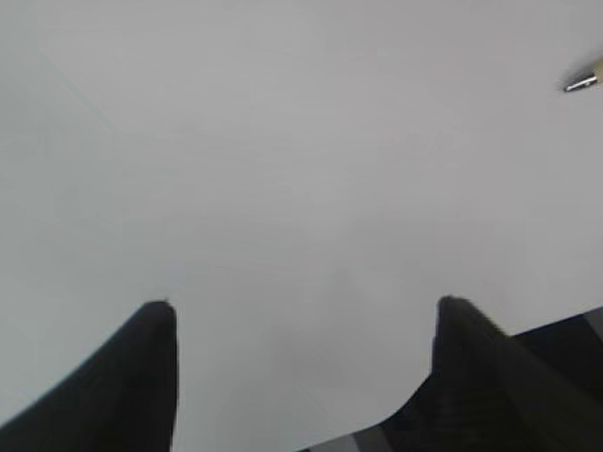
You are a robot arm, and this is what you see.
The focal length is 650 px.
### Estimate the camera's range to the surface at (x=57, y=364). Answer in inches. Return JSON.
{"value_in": 14.3}

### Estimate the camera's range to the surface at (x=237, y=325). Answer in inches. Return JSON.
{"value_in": 14.5}

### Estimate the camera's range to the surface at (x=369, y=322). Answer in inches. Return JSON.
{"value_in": 14.7}

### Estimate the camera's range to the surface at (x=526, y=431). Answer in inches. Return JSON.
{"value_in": 3.1}

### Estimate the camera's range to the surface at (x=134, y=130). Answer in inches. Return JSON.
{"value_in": 13.5}

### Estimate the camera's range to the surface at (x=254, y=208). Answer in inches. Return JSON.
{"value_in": 14.0}

